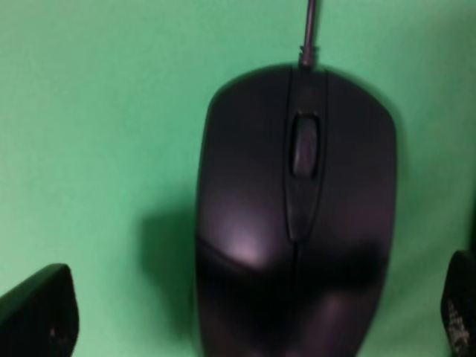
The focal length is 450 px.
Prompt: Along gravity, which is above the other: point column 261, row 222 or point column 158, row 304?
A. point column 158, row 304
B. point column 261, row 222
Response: B.

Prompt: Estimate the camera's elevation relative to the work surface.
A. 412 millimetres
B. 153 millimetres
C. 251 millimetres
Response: B.

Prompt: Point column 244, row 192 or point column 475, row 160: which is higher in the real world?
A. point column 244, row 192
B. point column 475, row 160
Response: A.

